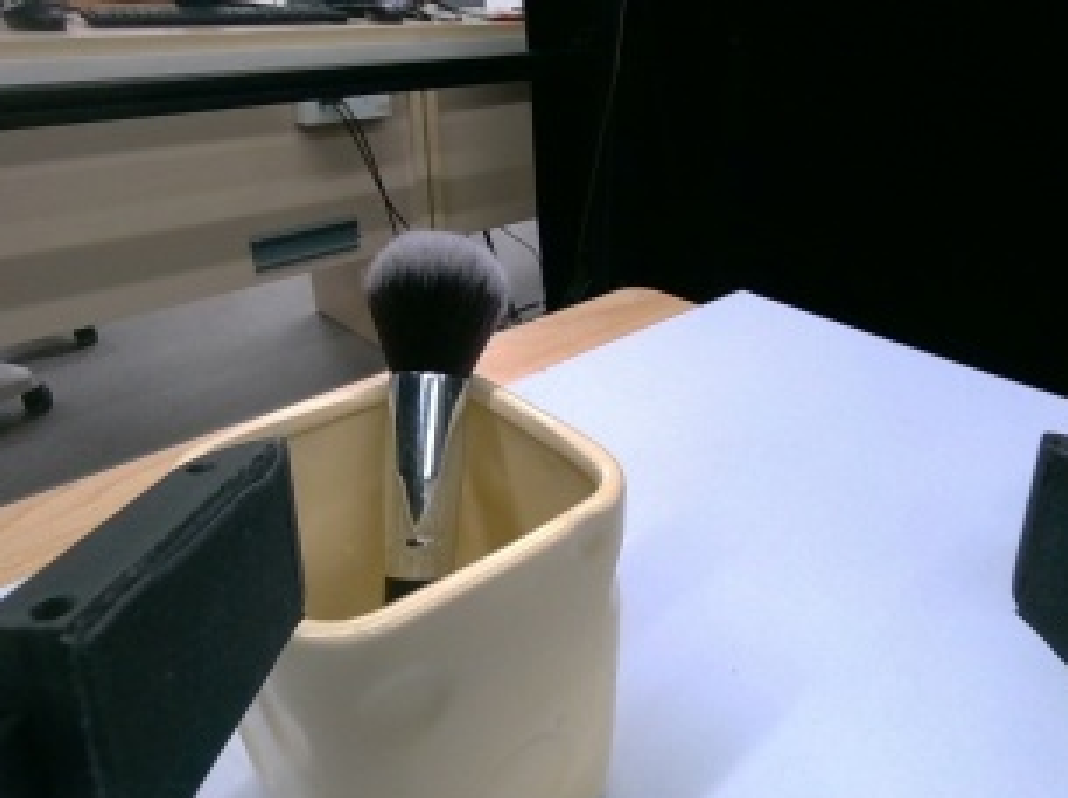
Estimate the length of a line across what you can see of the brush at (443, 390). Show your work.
Actual span ≈ 7.8 cm
Edges: (433, 234), (455, 548)
Apparent span = √((455 − 433)² + (548 − 234)²) = 315 px
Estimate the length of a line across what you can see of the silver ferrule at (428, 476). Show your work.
Actual span ≈ 1.7 cm
Edges: (391, 475), (461, 477)
Apparent span = √((461 − 391)² + (477 − 475)²) = 70 px
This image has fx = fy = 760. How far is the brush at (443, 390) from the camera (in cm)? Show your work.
Distance from the camera = focal length × actual span ÷ apparent span = 760 × 7.8 ÷ 315 = 18.8 cm
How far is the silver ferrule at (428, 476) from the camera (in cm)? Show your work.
Distance from the camera = focal length × actual span ÷ apparent span = 760 × 1.7 ÷ 70 = 18.5 cm
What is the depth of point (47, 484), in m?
1.404
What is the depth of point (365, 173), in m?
1.428
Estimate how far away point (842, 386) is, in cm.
43.8
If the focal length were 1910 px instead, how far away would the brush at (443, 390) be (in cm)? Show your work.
Distance from the camera = focal length × actual span ÷ apparent span = 1910 × 7.8 ÷ 315 = 47.3 cm
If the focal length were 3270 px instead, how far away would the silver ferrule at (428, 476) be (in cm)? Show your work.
Distance from the camera = focal length × actual span ÷ apparent span = 3270 × 1.7 ÷ 70 = 79.4 cm
